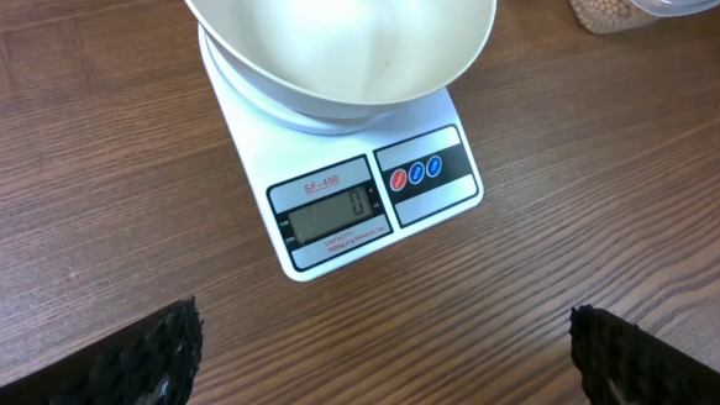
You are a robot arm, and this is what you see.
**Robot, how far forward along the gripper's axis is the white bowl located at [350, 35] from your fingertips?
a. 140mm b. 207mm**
b

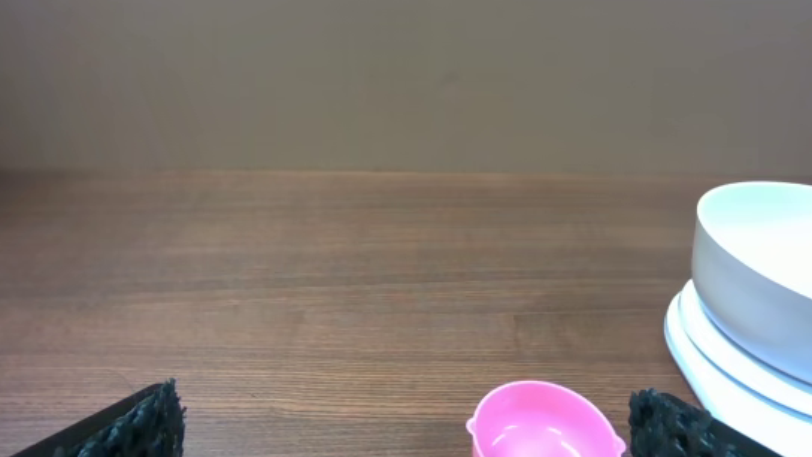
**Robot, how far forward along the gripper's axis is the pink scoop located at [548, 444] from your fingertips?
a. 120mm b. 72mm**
a

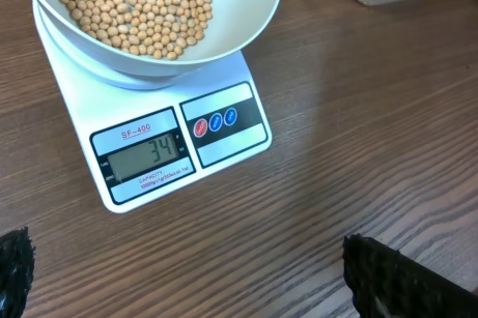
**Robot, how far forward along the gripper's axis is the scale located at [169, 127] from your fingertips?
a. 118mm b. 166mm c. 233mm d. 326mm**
b

